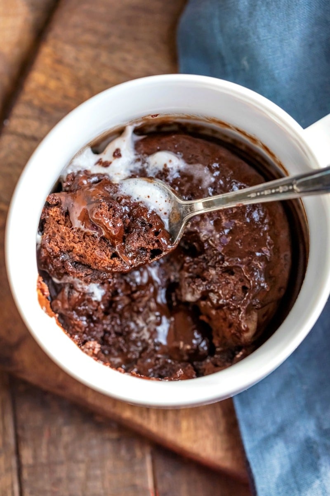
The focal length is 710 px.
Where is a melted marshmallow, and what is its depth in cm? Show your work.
Position in the image: (124, 160)
Opposite edges: (71, 161), (184, 160)
Size in pixels = √((184 - 71)² + (161 - 160)²) = 113 px
True size ≈ 3.1 cm
Distance from the camera = focal length × true size / size in pixels = 710 × 3.1 / 113 = 19.5 cm
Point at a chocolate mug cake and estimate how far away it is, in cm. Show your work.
Position in the image: (170, 287)
Opposite edges: (55, 190), (275, 325)
Size in pixels = √((275 - 55)² + (325 - 190)²) = 258 px
True size ≈ 7.0 cm
Distance from the camera = focal length × true size / size in pixels = 710 × 7.0 / 258 = 19.3 cm
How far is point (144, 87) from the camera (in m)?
0.18
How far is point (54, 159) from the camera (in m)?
0.18
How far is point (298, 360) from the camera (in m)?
0.22
